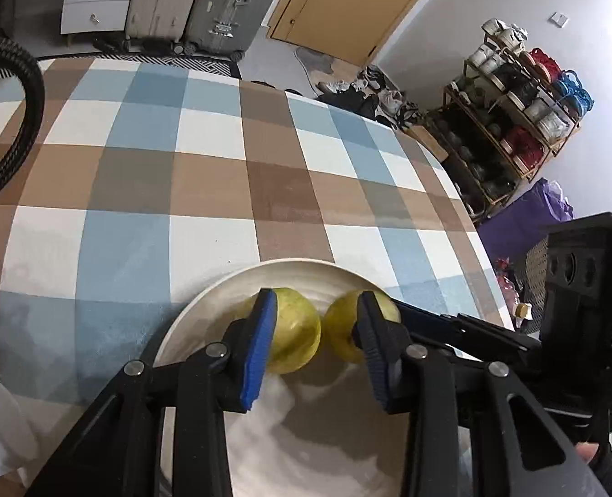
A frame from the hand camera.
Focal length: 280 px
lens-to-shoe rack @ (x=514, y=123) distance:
1006 mm
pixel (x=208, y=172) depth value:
218 mm
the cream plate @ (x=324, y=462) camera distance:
145 mm
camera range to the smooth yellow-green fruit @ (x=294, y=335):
131 mm
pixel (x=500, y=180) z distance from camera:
1171 mm
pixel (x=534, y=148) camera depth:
929 mm
